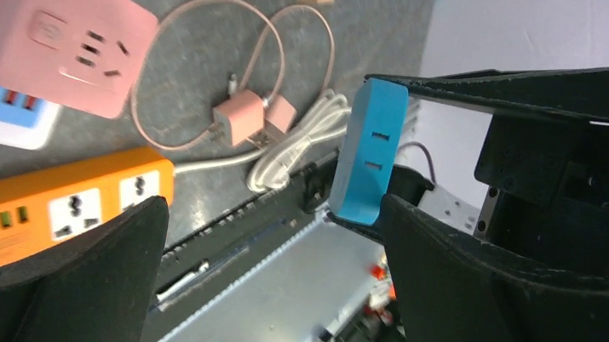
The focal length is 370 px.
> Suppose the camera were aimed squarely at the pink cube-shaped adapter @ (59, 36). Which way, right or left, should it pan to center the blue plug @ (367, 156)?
right
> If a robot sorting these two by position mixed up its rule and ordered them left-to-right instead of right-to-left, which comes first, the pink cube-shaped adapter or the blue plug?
the pink cube-shaped adapter
